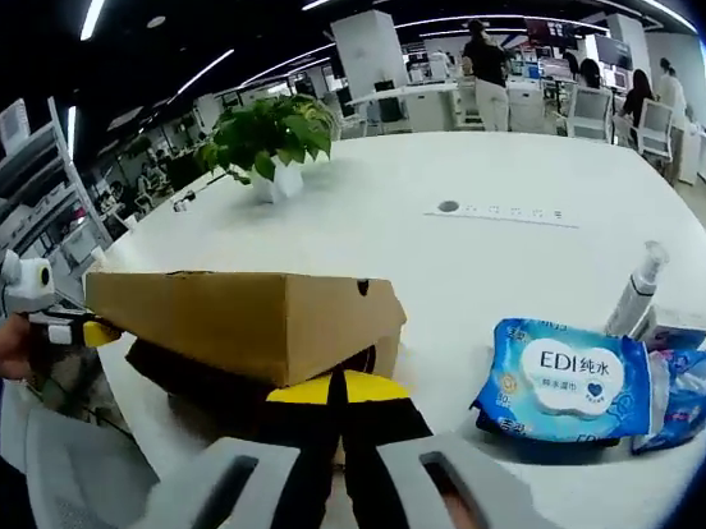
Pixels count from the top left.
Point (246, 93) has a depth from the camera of 17 feet.
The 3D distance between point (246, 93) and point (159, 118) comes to 7 feet.
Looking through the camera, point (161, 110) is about 14 feet away.
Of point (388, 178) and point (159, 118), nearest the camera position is point (388, 178).
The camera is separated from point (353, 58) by 14 feet.
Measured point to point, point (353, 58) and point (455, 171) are 18 feet apart.
